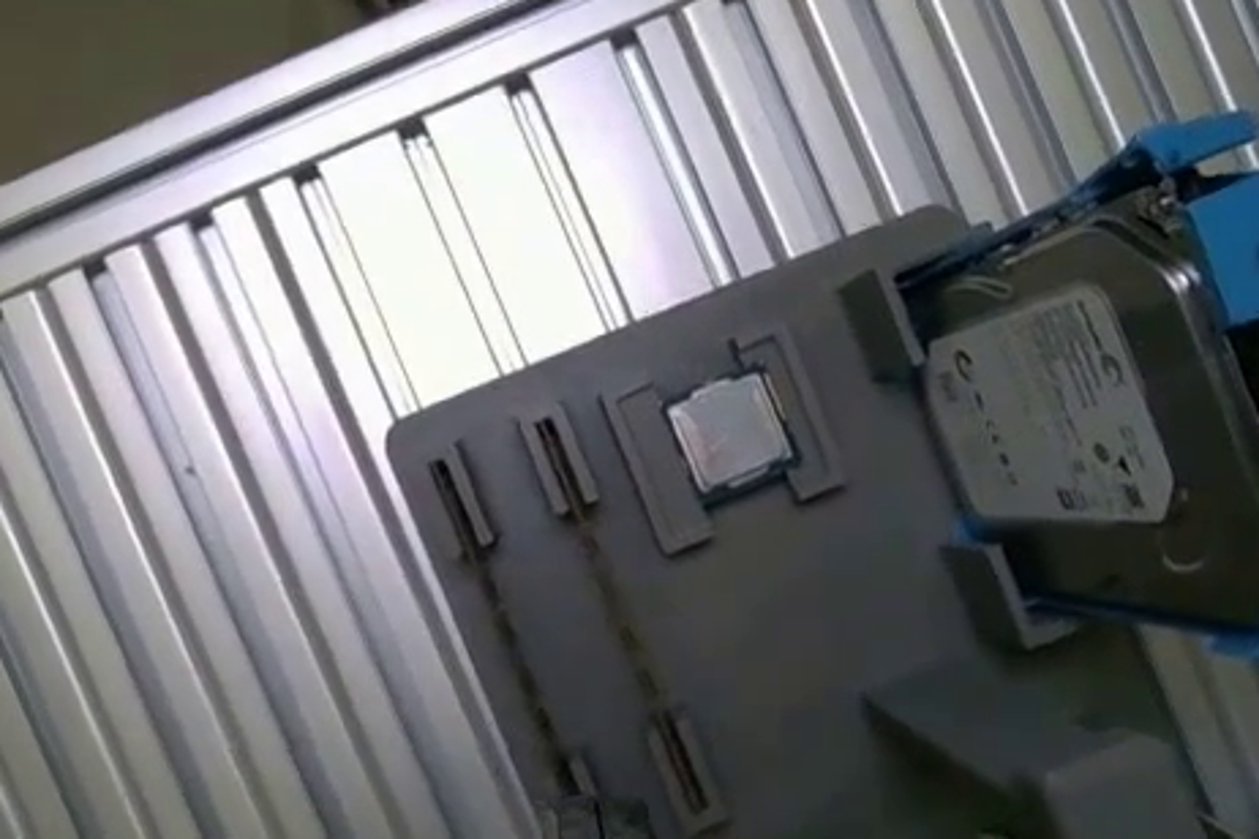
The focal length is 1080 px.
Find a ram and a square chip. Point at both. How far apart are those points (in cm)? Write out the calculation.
Ram: pixel (524, 646), depth ≈ 36.0 cm
Square chip: pixel (731, 437), depth ≈ 34.7 cm
Difference across the image ≈ 9.6 cm
Depth difference = 36.0 − 34.7 = 1.3 cm
Straight-line distance = √(difference across the image² + depth difference²) = √(9.6² + 1.3²) = 9.7 cm
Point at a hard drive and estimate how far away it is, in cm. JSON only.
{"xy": [1107, 420], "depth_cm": 25.5}
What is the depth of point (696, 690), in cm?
36.0
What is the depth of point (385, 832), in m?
0.37
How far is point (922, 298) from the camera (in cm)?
32.7
